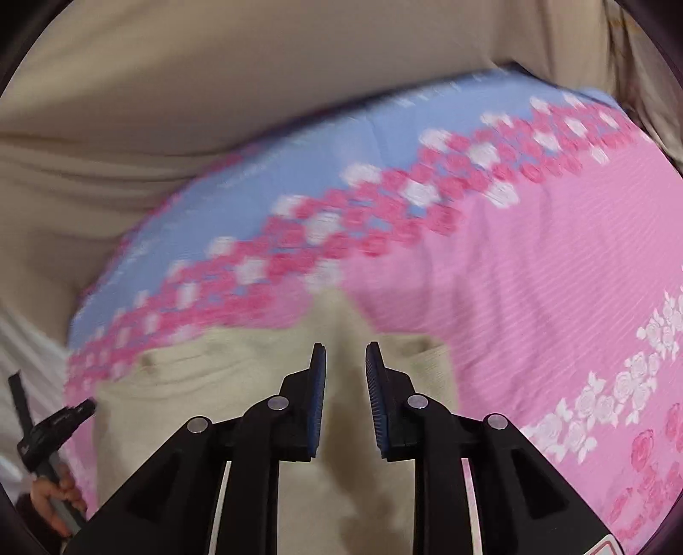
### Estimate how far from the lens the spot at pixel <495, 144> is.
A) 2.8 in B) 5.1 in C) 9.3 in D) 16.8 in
C)

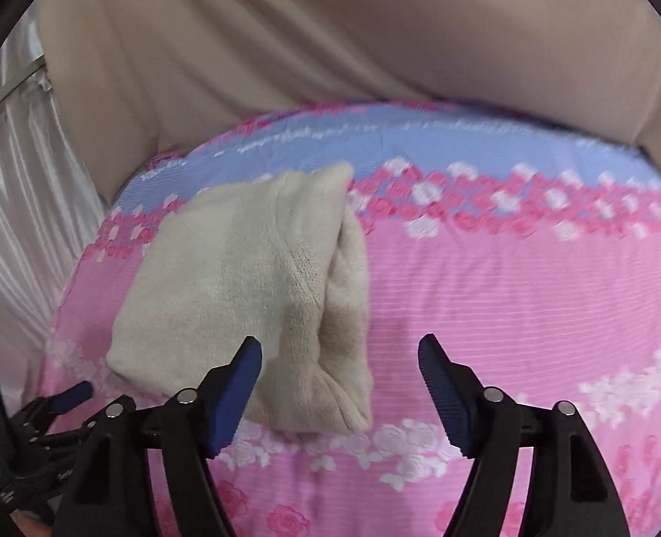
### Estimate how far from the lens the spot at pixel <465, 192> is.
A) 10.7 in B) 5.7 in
A)

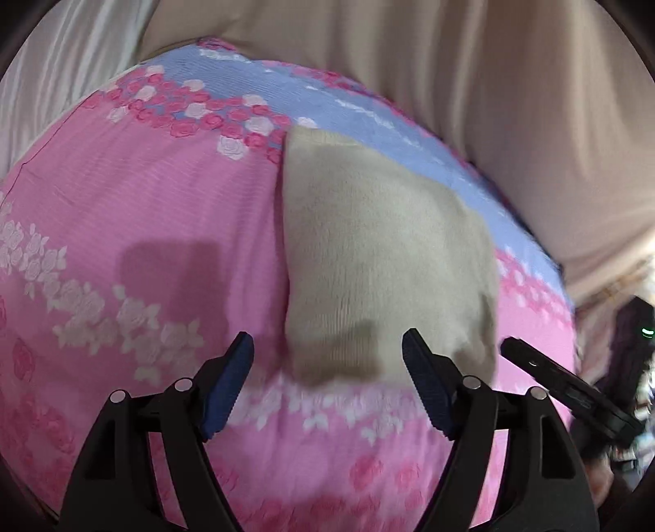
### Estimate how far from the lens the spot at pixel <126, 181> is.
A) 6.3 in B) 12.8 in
A)

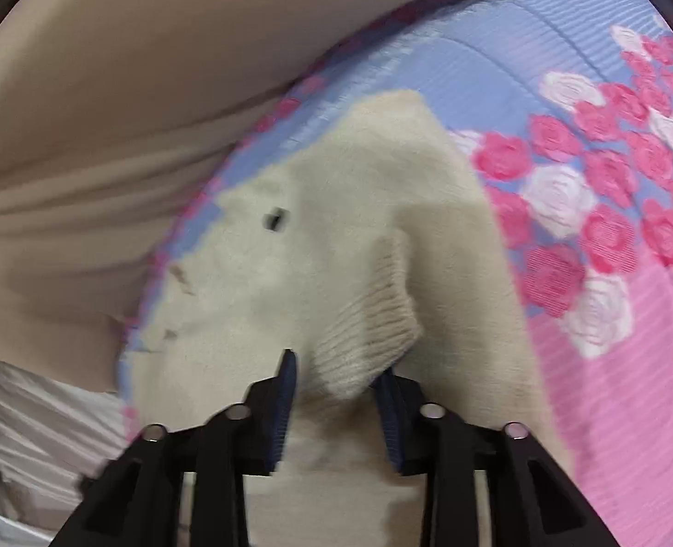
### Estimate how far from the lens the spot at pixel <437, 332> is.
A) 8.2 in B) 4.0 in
B)

